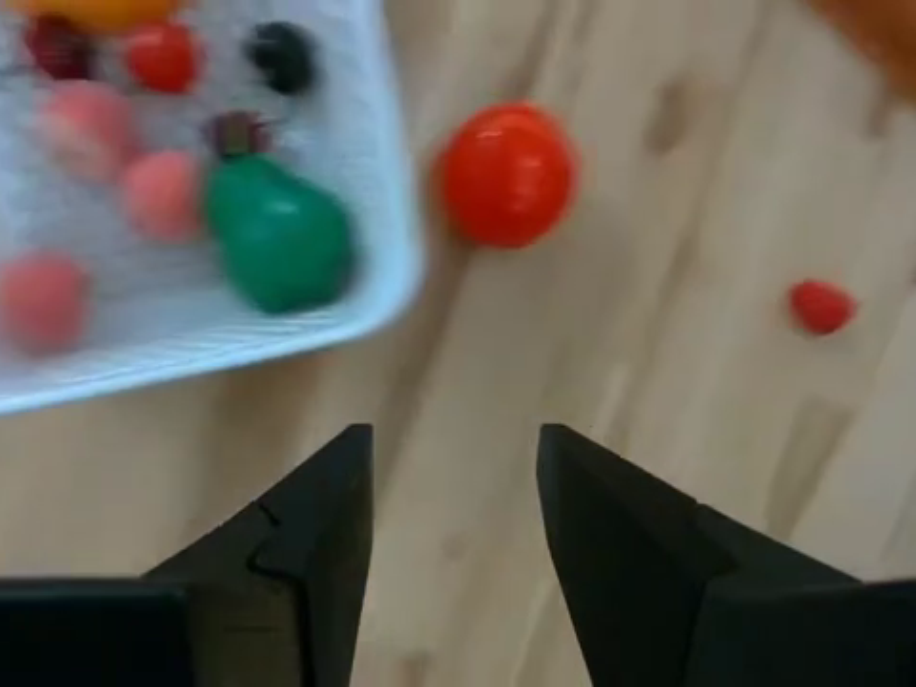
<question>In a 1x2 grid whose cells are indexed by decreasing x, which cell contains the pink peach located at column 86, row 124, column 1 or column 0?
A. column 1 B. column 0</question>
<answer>A.</answer>
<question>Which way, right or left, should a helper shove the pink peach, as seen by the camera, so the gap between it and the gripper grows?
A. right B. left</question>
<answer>B.</answer>
